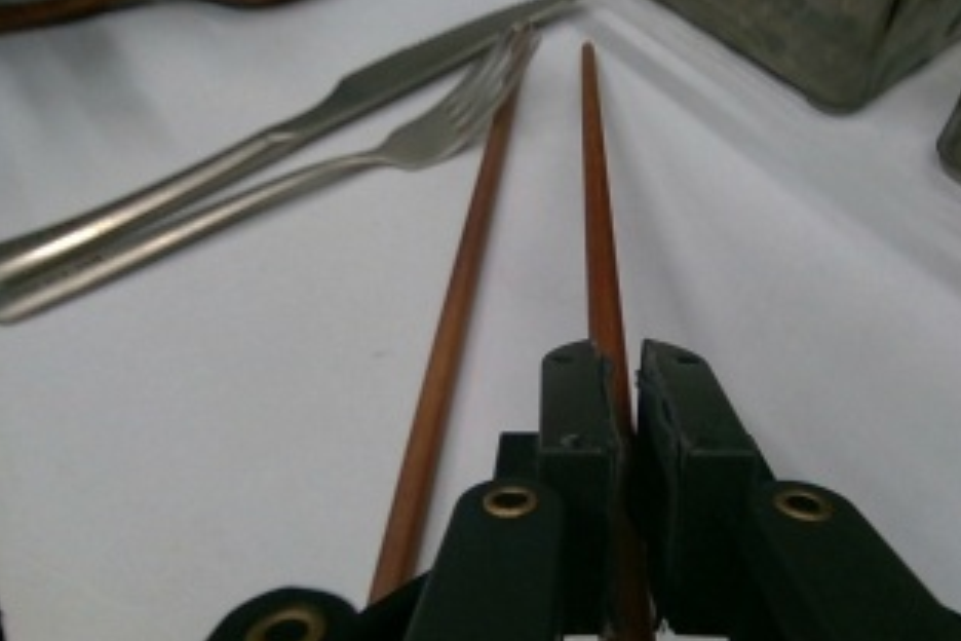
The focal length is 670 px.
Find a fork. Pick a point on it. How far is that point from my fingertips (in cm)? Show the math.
Where the fingertips would meet: pixel (603, 384), depth ≈ 11.2 cm
Fork: pixel (429, 137), depth ≈ 22.0 cm
Ahead = object depth - fingertip depth = 22.0 - 11.2 = 10.8 cm
Right of the fingertips ≈ -4.9 cm
Down from the fingertips ≈ -7.5 cm
Distance = √(ahead² + right² + down²) = √(10.8² + (-4.9)² + (-7.5)²) = 14.0 cm
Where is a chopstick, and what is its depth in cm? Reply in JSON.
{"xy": [405, 534], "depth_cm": 15.2}
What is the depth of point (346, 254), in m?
0.20
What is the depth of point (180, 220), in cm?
21.2
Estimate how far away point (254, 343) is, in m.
0.19
